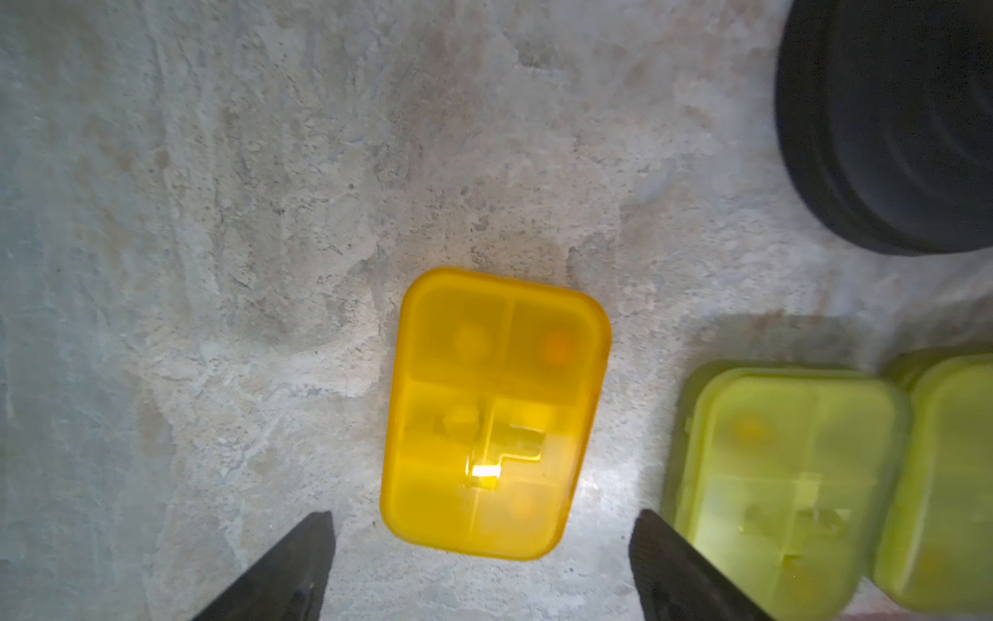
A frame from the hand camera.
After going 2 cm forward, am I still short of the lid at <501, 343>? (Y/N)
Y
Tell me the sideways distance I'd have to cover to line up with the lid at <501, 343>. (in cm) Leave out the unit. Positive means right.
0.6
